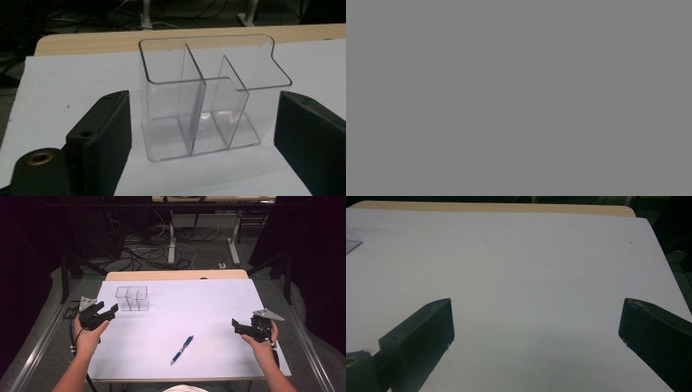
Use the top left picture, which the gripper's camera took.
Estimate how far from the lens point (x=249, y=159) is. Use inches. 10.2
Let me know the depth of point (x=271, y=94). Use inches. 8.5
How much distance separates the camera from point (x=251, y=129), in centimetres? 24.9
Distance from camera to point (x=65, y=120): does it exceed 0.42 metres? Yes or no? No
